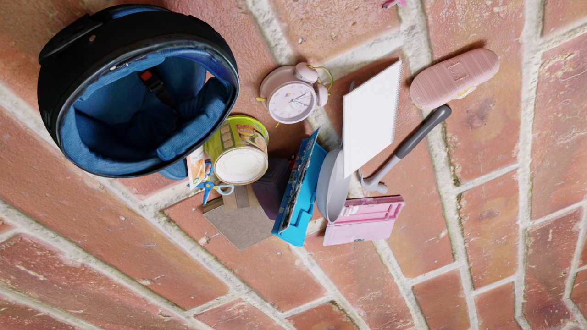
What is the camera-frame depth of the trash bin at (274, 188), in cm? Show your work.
Edges: (289, 159), (269, 219)
Actual size across the view ~ 15.3 cm
Size in pixels = sqrt((289 - 269)**2 + (219 - 159)**2) = 63 px
Focal length ~ 420 px
Depth = focal length * actual size / size in pixels = 420 * 15.3 / 63 = 102.0 cm
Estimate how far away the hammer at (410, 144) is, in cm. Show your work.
Edges: (360, 183), (451, 112)
Actual size across the view ~ 30.2 cm
Size in pixels = sqrt((451 - 360)**2 + (183 - 112)**2) = 115 px
Depth = focal length * actual size / size in pixels = 420 * 30.2 / 115 = 110.3 cm
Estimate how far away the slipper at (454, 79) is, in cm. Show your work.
Edges: (410, 96), (499, 60)
Actual size across the view ~ 21.3 cm
Size in pixels = sqrt((499 - 410)**2 + (96 - 60)**2) = 96 px
Depth = focal length * actual size / size in pixels = 420 * 21.3 / 96 = 93.2 cm
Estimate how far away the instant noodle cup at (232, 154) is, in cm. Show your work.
Edges: (236, 115), (236, 185)
Actual size across the view ~ 15.5 cm
Size in pixels = 185 - 115 = 70 px
Depth = focal length * actual size / size in pixels = 420 * 15.5 / 70 = 93.0 cm
